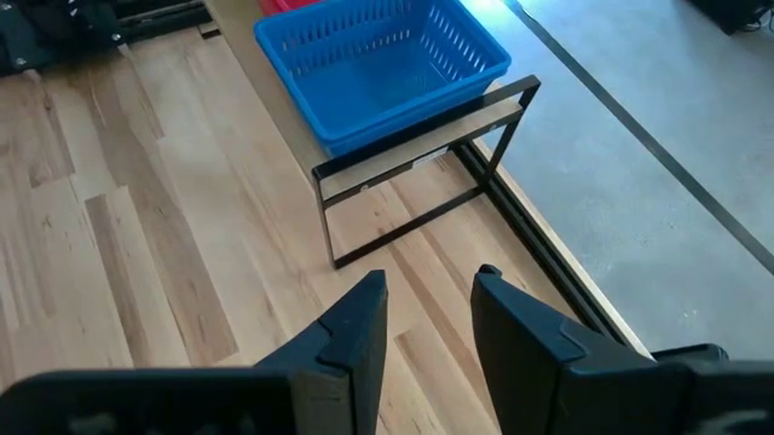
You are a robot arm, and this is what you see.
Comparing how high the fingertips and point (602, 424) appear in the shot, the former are higher.
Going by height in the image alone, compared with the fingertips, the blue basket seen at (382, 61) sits higher.
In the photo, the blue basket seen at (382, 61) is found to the left of the gripper.
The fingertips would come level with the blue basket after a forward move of 27.6 cm.
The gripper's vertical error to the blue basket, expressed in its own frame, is 6.5 cm up.
